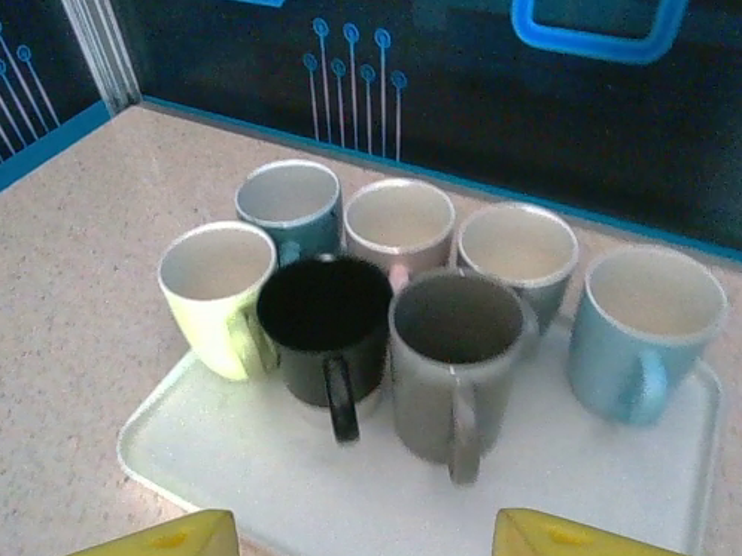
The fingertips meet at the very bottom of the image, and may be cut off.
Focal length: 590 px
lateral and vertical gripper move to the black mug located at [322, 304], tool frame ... left by 0.027 m, down by 0.098 m
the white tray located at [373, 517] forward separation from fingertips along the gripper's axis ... 0.216 m
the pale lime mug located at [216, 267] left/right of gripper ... left
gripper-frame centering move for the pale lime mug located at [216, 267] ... left by 0.106 m, down by 0.082 m
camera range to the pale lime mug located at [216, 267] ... 0.429 m
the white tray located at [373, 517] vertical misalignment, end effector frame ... down by 0.210 m
